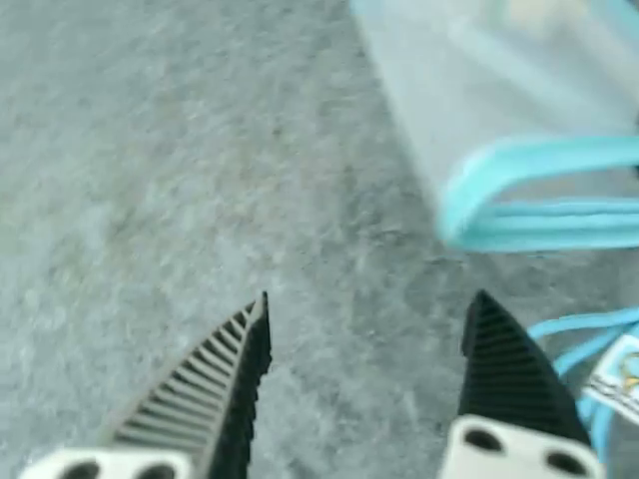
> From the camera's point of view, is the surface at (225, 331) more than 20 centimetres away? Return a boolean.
false
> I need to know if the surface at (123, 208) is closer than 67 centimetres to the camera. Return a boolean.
true
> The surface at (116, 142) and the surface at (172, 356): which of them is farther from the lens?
the surface at (116, 142)
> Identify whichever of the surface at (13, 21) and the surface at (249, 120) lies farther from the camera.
the surface at (13, 21)
